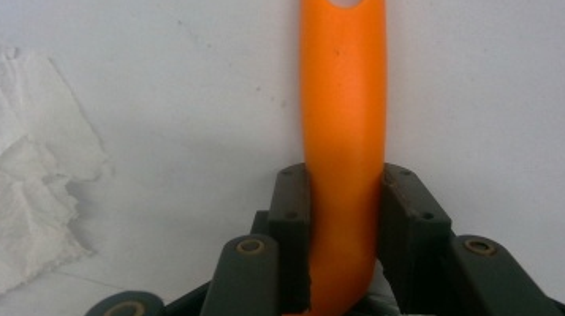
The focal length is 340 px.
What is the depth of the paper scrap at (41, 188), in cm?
10.6
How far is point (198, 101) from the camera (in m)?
0.11
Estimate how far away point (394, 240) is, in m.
0.08
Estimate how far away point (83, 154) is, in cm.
10.6
